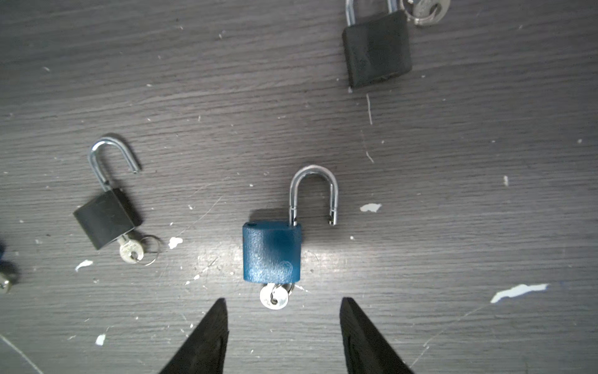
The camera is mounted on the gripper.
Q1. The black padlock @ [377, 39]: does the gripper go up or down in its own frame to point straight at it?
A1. Up.

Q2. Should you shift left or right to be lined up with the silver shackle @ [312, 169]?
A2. Right.

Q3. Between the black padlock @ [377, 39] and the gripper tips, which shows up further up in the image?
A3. The black padlock @ [377, 39].

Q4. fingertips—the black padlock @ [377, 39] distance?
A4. 13.5cm.

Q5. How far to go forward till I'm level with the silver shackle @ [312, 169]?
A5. 5.9cm.

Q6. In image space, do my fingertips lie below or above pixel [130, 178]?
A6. Below.

